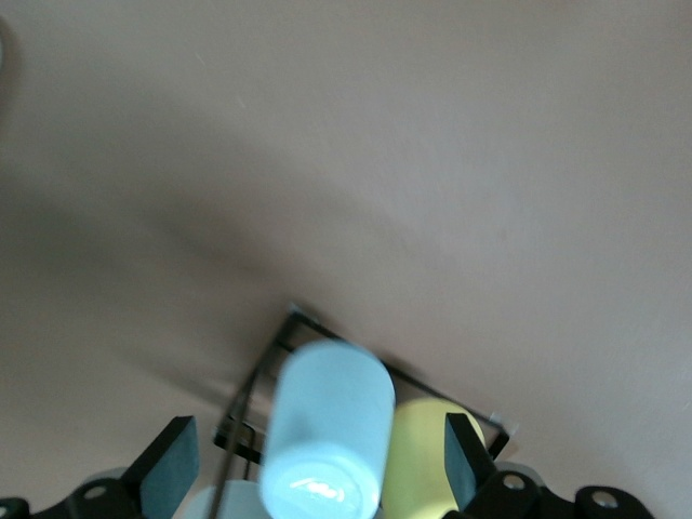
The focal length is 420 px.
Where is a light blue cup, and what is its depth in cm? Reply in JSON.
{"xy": [330, 424], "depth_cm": 21.3}
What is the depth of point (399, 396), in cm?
36.9
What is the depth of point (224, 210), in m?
0.32
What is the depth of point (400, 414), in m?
0.29
